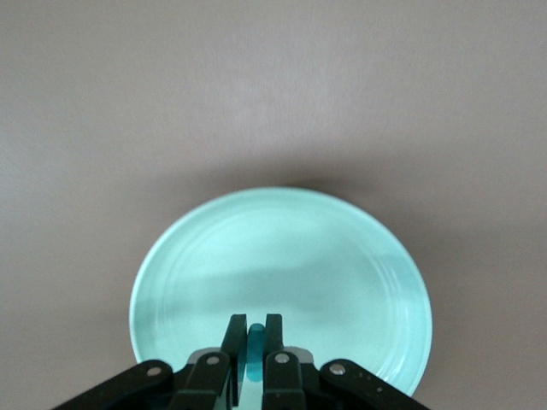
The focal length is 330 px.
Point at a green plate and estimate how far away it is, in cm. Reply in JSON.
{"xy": [293, 252], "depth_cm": 22.9}
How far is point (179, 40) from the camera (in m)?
0.210
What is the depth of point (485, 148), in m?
0.216
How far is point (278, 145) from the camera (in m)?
0.221
